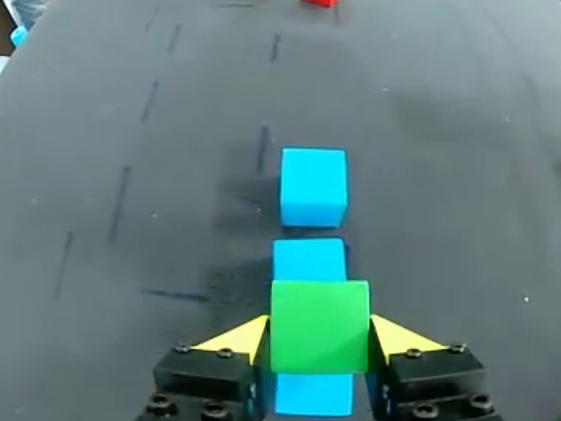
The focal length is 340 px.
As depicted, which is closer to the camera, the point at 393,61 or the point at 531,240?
the point at 531,240

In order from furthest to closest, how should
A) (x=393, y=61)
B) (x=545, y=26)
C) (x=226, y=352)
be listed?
(x=545, y=26), (x=393, y=61), (x=226, y=352)

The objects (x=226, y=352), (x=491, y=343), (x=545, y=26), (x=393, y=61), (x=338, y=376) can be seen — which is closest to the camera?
(x=226, y=352)

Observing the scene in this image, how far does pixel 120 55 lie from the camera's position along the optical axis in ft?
0.776

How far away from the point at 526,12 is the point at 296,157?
358 mm

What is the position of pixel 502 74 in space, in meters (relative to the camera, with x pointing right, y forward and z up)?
(0.184, 0.220, 0.114)

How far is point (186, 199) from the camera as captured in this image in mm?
186

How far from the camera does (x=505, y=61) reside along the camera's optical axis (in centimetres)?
22.6

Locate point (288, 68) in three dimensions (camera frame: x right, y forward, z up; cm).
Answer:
(0.4, 22.1, 9.9)

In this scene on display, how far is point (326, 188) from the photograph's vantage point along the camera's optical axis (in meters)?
0.153

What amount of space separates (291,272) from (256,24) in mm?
204

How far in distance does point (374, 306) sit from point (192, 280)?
3.70 inches

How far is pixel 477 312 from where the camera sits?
155 mm

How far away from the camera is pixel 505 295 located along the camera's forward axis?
0.157 metres

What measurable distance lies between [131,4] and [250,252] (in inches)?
10.98

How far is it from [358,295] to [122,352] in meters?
0.133

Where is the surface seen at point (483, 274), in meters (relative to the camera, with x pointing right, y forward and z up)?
(0.113, 0.162, -0.038)

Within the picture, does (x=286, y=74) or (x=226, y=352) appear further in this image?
(x=286, y=74)

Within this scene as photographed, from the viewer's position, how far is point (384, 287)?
0.164 m

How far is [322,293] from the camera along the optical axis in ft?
0.325

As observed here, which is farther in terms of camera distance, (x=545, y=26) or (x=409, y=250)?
(x=545, y=26)

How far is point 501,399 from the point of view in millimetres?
135

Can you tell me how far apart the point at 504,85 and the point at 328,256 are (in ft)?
0.699
